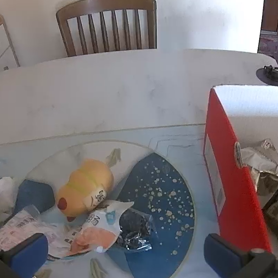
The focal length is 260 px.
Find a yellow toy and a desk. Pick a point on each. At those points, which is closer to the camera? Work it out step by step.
Yellow toy: at (86, 190), depth ≈ 27.9 cm
Desk: at (63, 105), depth ≈ 45.8 cm
Compare the depths: 27.9 < 45.8
Closer: yellow toy
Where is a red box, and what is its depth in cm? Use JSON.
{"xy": [233, 182], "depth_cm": 22.1}
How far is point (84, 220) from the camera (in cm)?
29.8
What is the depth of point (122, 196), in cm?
32.1
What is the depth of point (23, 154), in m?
0.39
